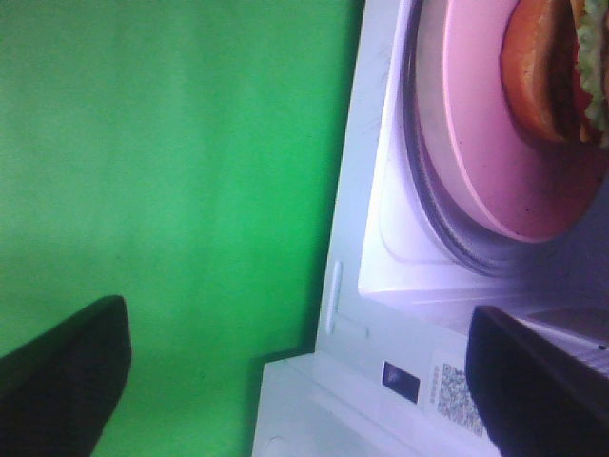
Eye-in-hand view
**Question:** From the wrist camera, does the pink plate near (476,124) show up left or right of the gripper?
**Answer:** right

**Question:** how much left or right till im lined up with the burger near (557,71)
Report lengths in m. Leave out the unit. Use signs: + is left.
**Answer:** -0.158

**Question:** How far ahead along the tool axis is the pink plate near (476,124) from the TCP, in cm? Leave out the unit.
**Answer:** 18.5

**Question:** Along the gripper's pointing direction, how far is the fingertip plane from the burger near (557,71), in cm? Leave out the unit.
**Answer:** 20.0

